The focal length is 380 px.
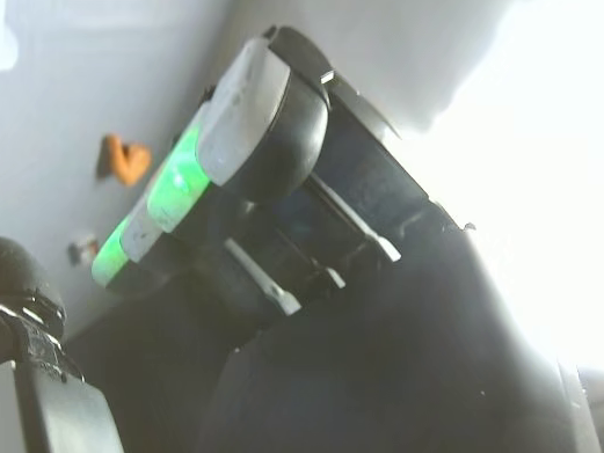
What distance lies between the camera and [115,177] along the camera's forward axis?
448 mm

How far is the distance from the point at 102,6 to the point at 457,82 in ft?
1.19

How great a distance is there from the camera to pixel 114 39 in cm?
30.7

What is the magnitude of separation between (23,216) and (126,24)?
8.08 inches

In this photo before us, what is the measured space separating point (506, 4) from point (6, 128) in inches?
18.49

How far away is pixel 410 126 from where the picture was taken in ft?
1.55

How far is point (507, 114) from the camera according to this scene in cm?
43.5

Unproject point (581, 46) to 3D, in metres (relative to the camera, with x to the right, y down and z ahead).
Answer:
(0.291, -0.187, 0.377)

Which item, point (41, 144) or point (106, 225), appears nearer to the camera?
point (41, 144)

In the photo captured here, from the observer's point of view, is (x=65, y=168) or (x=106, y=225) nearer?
(x=65, y=168)

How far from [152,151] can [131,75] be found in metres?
0.13

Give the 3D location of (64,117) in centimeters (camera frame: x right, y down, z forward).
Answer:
(-20.1, -9.2, 32.2)

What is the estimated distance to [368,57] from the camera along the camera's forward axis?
437 mm

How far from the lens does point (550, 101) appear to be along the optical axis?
414mm

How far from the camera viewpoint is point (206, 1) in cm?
36.7

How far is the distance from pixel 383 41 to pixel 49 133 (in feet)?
1.15

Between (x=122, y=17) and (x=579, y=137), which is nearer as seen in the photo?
(x=122, y=17)

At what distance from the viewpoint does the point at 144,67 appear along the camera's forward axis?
0.36 meters

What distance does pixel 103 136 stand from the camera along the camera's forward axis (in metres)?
0.38

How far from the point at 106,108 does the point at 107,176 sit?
10.1 cm

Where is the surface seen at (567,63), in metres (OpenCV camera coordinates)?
(0.283, -0.175, 0.389)
